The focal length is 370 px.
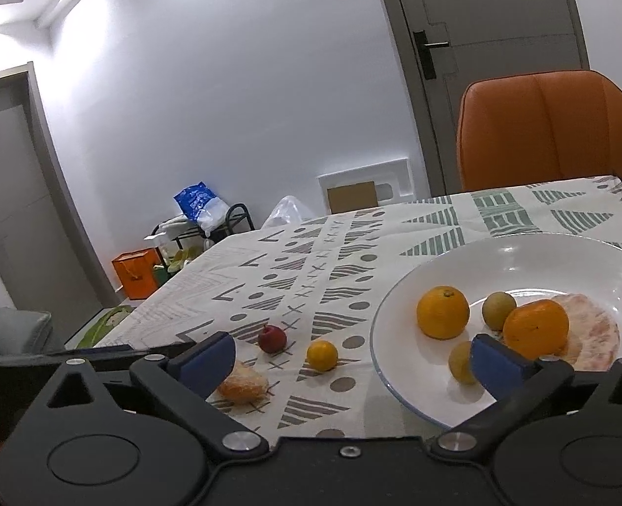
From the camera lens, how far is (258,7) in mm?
1566

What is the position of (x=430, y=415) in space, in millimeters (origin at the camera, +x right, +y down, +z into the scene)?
(57, 81, 163)

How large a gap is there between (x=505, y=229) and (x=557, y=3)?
1607mm

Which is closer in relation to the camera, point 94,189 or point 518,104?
point 518,104

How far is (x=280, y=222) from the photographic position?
1824 millimetres

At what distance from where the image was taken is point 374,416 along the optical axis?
0.725ft

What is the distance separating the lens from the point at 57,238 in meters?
2.38

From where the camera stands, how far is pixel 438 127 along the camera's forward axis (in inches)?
62.49

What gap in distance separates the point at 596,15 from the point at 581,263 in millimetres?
1542

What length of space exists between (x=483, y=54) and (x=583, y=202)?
136.8 cm

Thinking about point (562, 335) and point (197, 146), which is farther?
point (197, 146)

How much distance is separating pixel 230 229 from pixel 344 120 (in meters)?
0.84

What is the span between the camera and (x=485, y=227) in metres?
0.39

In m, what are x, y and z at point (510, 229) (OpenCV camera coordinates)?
(0.220, -0.026, 0.365)

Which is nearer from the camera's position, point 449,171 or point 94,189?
point 449,171

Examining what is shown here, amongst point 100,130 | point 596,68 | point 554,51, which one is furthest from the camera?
point 100,130

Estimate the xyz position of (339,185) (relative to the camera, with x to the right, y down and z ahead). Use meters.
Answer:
(0.142, -0.336, 1.824)

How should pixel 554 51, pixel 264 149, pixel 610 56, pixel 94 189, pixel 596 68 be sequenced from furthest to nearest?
pixel 94 189, pixel 264 149, pixel 554 51, pixel 596 68, pixel 610 56

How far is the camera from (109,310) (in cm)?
266.3

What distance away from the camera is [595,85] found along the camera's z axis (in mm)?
575

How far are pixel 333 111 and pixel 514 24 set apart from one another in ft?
3.25

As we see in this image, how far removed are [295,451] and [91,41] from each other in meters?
2.88

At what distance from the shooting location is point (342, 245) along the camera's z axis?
481 millimetres
